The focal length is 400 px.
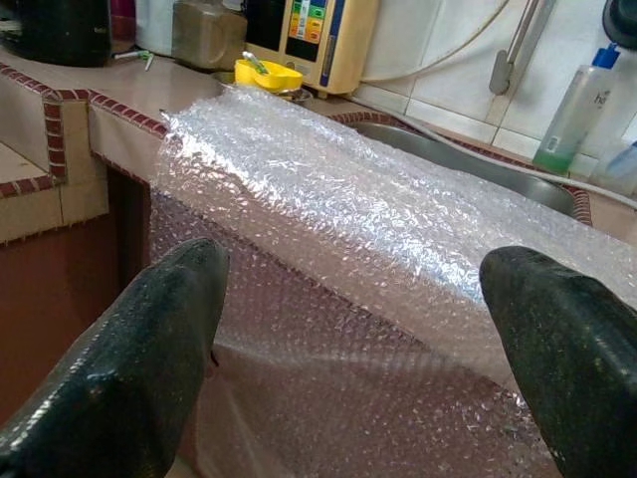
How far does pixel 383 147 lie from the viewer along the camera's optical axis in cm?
44.3

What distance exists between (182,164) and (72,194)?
0.236 m

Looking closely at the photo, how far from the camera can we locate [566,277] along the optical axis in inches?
3.01

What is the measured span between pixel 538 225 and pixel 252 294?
0.279 metres

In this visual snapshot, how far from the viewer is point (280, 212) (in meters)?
0.358

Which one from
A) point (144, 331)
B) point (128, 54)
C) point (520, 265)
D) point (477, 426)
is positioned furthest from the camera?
point (128, 54)

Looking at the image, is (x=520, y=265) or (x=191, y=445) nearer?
(x=520, y=265)

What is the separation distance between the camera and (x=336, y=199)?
1.111ft

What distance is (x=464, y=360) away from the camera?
0.301m

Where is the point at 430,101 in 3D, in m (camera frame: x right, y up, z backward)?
(0.226, 0.270, -0.813)

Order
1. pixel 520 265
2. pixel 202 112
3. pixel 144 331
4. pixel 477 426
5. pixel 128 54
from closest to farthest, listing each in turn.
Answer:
pixel 144 331 < pixel 520 265 < pixel 477 426 < pixel 202 112 < pixel 128 54

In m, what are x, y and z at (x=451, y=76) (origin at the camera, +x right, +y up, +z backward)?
(0.258, 0.308, -0.781)

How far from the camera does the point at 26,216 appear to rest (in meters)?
0.501

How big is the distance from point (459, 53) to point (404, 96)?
12.9 centimetres

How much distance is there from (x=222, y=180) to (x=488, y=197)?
0.839ft

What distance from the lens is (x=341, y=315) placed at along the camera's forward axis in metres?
0.358

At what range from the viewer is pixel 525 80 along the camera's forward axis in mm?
718

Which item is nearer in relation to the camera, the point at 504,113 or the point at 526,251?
the point at 526,251

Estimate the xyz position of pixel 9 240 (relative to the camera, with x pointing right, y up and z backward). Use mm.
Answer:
(-387, -8, -497)

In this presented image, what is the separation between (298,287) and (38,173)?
0.388 meters

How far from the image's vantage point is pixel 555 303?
0.239ft

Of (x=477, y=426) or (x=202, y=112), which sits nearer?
(x=477, y=426)

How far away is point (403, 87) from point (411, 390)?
66.4cm
